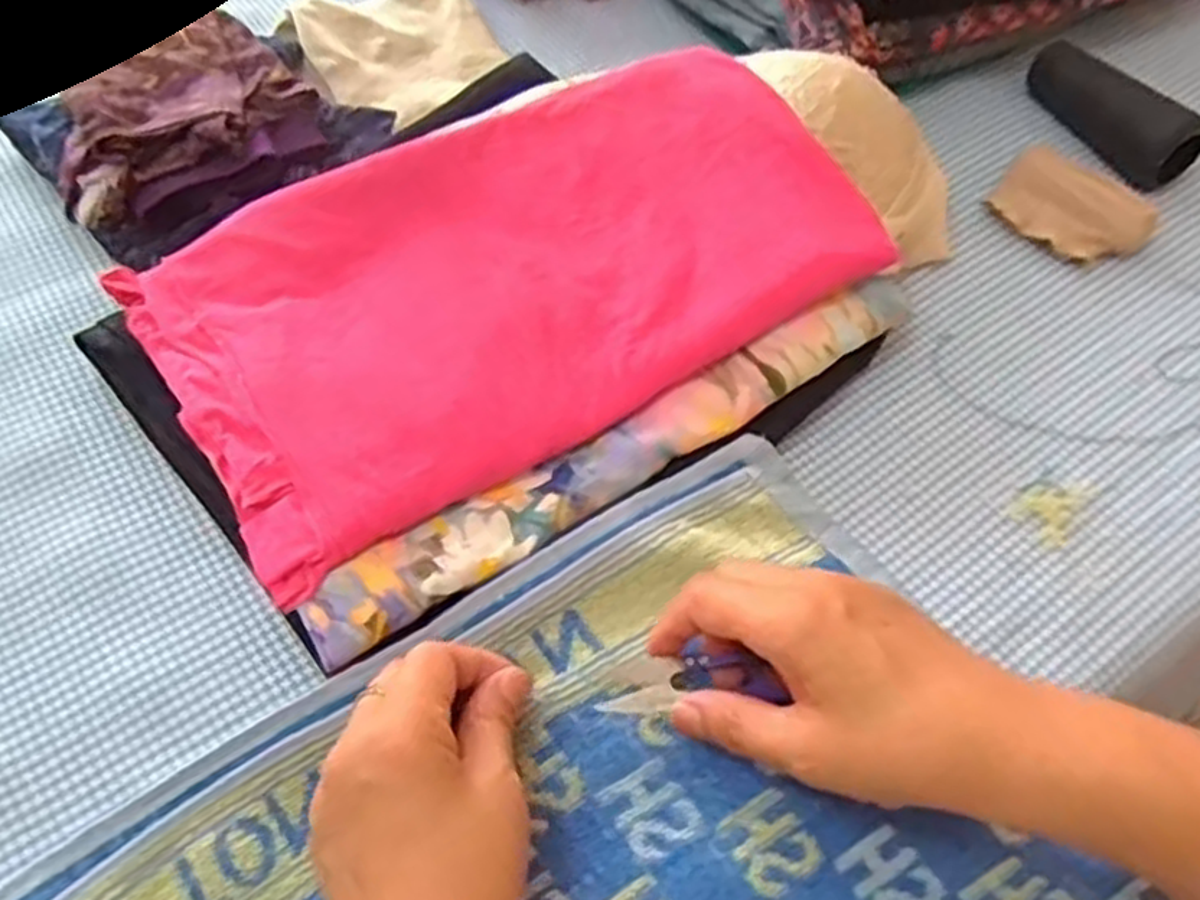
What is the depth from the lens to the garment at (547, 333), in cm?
44.9
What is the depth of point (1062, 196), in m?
0.51
